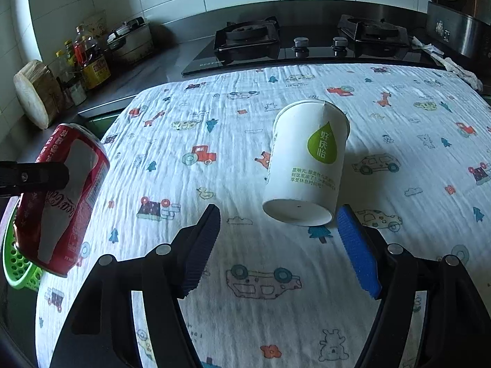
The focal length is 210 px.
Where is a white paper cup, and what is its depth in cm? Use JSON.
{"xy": [306, 160], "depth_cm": 14.1}
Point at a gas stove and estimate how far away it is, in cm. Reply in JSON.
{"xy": [295, 42], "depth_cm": 50.0}
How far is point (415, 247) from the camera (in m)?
0.136
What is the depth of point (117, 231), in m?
0.170
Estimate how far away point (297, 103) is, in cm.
17.1
